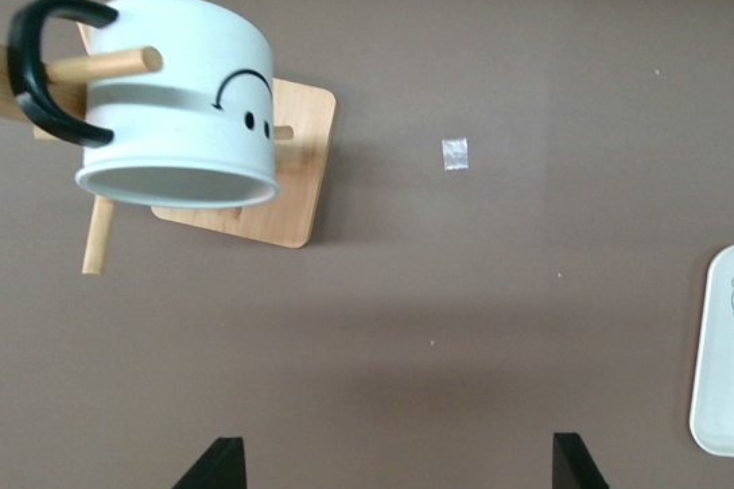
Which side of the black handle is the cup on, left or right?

Right

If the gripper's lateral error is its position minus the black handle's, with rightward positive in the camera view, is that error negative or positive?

Positive

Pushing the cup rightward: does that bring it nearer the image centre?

Yes

